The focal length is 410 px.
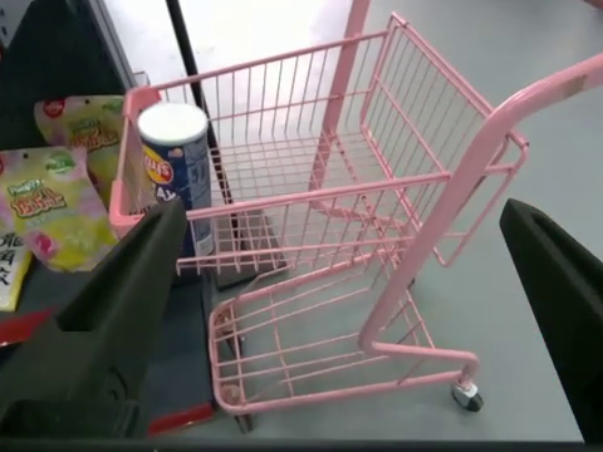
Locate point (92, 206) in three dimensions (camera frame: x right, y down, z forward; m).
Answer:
(-0.309, -0.028, 0.611)

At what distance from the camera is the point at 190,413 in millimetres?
909

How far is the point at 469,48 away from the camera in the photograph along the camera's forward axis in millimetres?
2392

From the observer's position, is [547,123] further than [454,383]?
Yes

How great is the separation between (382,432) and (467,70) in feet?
6.324

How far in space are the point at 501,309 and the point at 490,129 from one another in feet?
3.297

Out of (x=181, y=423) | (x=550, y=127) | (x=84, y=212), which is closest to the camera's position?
(x=84, y=212)

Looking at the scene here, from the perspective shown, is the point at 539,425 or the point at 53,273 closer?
the point at 53,273

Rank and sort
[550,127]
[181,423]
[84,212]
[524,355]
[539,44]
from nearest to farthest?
1. [84,212]
2. [181,423]
3. [524,355]
4. [550,127]
5. [539,44]

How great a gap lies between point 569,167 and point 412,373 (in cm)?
117.8

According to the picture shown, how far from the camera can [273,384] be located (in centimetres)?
101.4

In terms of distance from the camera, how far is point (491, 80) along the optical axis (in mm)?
2158

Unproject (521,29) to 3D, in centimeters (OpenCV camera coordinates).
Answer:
(136.6, -122.0, 251.7)

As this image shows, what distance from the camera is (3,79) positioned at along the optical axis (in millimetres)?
657

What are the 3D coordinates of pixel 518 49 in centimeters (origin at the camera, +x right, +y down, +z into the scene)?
(126.4, -103.1, 237.1)

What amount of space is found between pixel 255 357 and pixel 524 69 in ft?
7.038

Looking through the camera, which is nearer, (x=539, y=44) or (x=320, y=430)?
(x=320, y=430)

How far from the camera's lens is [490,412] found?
105.2 centimetres

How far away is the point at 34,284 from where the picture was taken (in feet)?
2.168

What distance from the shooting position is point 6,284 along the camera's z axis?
643mm

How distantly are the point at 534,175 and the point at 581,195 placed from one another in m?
0.180

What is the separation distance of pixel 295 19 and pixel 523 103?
92.91 inches

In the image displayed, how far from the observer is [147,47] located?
84.54 inches
